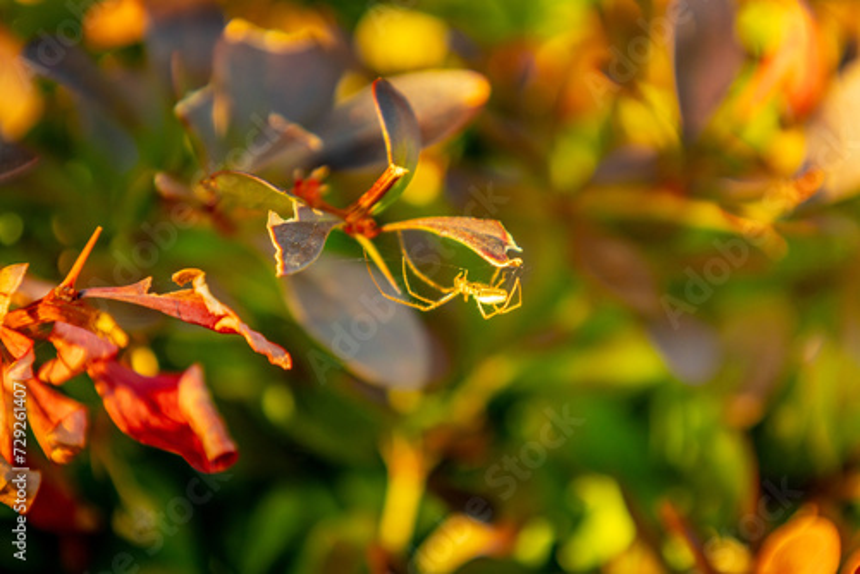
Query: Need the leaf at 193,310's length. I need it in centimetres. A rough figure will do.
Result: 3
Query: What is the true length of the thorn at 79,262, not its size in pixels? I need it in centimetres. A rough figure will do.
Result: 1
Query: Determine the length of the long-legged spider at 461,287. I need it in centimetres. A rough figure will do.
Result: 2
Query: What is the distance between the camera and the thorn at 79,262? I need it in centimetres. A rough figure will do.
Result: 18
